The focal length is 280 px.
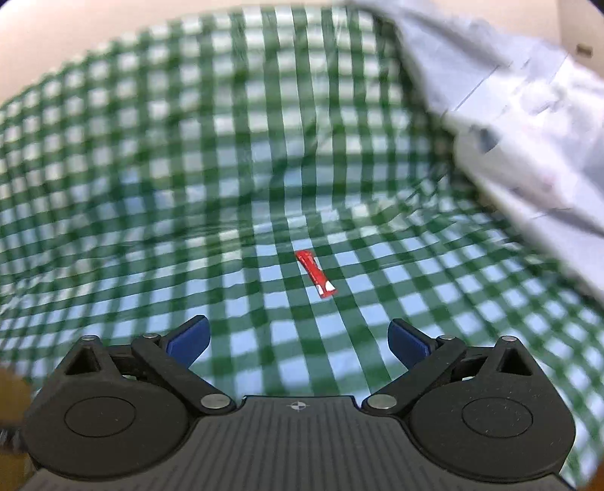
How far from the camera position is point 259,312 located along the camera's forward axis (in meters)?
0.361

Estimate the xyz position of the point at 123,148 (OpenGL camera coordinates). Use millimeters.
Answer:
(-318, 188, -414)

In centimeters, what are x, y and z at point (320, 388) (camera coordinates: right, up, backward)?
(2.2, -14.2, -27.2)

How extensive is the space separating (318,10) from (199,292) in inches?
23.14

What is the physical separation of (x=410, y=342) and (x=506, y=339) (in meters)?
0.039

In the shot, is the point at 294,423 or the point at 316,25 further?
the point at 316,25

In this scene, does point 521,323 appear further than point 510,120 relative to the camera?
No

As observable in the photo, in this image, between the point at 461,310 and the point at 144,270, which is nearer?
the point at 461,310

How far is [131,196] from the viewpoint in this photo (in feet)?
1.463

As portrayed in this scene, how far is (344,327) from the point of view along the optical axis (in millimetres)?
335

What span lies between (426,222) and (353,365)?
1.030 feet

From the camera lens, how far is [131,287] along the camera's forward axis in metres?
0.418

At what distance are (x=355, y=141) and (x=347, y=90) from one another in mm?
106

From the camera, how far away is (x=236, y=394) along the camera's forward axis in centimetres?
27.2

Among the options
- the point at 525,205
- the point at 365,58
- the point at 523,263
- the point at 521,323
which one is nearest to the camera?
the point at 521,323

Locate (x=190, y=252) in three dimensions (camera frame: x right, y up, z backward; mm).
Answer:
(-192, 0, -473)

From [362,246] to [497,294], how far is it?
0.234 m

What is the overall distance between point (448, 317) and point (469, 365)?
0.292 m

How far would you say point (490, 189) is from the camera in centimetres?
46.6

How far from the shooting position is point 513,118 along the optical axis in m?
0.406

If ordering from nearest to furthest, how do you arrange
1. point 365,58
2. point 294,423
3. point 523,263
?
point 294,423 → point 523,263 → point 365,58

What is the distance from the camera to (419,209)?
1.664 ft

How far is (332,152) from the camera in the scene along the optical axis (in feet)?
1.670
